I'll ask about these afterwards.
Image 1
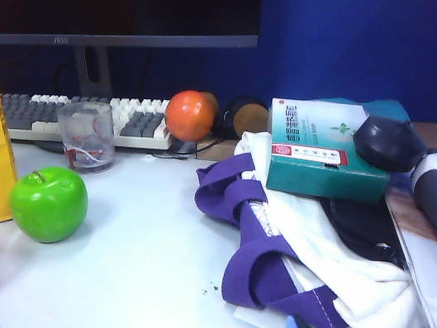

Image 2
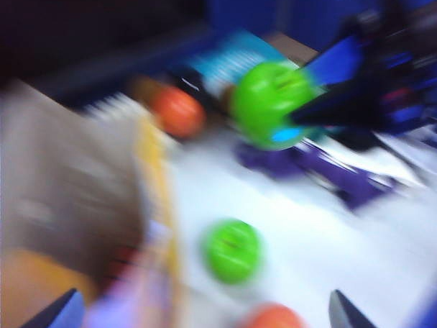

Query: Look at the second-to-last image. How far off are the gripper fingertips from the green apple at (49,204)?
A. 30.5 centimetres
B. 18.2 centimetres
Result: A
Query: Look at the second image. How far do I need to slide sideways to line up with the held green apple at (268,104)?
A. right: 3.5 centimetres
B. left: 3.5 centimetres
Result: A
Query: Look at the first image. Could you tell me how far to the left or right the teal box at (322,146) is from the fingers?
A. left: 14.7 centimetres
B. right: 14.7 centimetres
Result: B
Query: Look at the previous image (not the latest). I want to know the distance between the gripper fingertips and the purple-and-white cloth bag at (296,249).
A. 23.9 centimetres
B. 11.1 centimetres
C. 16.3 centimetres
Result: A
